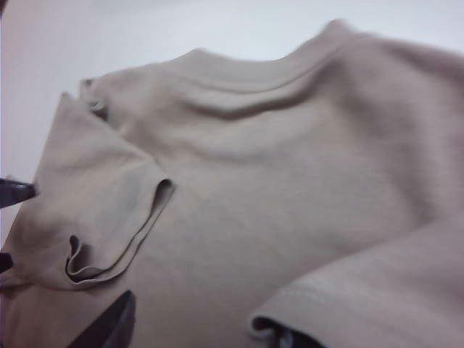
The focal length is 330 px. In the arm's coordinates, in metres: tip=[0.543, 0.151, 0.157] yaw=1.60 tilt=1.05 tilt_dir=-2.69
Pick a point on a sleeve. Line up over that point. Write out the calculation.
Sleeve: at (109, 211)
Going straight down, the gripper lands at: (338, 303)
Error right in the picture ≈ -0.198 m
Error up in the picture ≈ 0.072 m
Picture right, in the arm's axes = (cos(yaw), sin(yaw)) = (cos(1.60), sin(1.60)) = (-0.029, 1.000)
Picture up, in the arm's axes = (-sin(yaw), cos(yaw)) = (-1.000, -0.029)
Move = error right × picture right + error up × picture up = -0.198 × (-0.029, 1.000) + 0.072 × (-1.000, -0.029) = (-0.066, -0.200) m
Goal = tip + move = (0.543, 0.151) + (-0.066, -0.200) = (0.477, -0.049) m
Length of the move = √((-0.066)² + (-0.200)²) = 0.211 m
Lined up before moving (within 0.02 m)? 0.211 ≥ 0.02, so no
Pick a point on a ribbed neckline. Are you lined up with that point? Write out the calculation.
Ribbed neckline: at (254, 73)
Going straight down, the gripper lands at: (338, 303)
Error right in the picture ≈ -0.047 m
Error up in the picture ≈ 0.162 m
Picture right, in the arm's axes = (cos(yaw), sin(yaw)) = (cos(1.60), sin(1.60)) = (-0.029, 1.000)
Picture up, in the arm's axes = (-sin(yaw), cos(yaw)) = (-1.000, -0.029)
Move = error right × picture right + error up × picture up = -0.047 × (-0.029, 1.000) + 0.162 × (-1.000, -0.029) = (-0.161, -0.052) m
Goal = tip + move = (0.543, 0.151) + (-0.161, -0.052) = (0.382, 0.099) m
Length of the move = √((-0.161)² + (-0.052)²) = 0.169 m
Lined up (within 0.02 m)? 0.169 ≥ 0.02, so no
